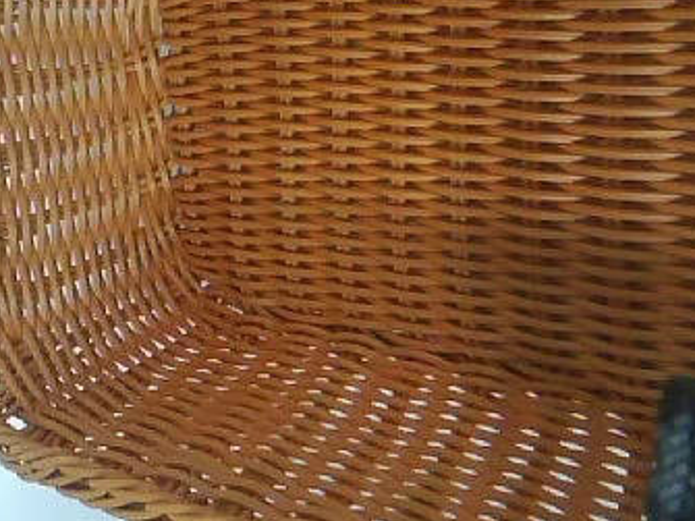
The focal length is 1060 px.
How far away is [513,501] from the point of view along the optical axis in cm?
27.1

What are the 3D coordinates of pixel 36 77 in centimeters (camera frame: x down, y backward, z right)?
(-5.9, -33.4, -10.0)

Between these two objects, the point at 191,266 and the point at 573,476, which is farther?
the point at 191,266

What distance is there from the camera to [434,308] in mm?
318

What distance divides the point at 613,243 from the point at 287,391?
0.109 metres

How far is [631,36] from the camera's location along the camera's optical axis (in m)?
0.266

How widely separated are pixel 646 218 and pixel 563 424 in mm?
60

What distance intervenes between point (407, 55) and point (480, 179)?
0.137ft

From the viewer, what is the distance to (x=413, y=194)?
31.2 centimetres

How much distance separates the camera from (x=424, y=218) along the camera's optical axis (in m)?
0.312

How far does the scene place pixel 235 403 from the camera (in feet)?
1.086

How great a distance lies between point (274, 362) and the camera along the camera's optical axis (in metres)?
0.345

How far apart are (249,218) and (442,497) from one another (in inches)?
4.66

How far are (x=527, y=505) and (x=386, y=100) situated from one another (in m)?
0.118

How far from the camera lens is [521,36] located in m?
0.280

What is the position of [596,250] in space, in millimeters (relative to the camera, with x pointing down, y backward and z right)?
(-3, -283, 65)

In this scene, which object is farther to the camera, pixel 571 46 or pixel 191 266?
pixel 191 266

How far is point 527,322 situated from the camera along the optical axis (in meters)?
0.301

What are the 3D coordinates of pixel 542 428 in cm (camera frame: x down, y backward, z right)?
(4.4, -29.3, 5.2)

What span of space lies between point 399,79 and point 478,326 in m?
0.075
